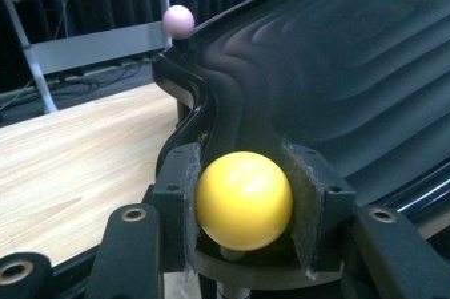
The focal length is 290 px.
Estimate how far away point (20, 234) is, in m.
0.24
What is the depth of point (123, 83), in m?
1.95
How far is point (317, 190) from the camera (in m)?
0.07
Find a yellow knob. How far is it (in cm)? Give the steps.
Location: (242, 201)
Endpoints: (244, 152), (244, 253)
Size in the image = 253 - 152 = 101 px
True size ~ 3.2 cm
Depth = focal length * true size / size in the image = 290 * 3.2 / 101 = 9.2 cm
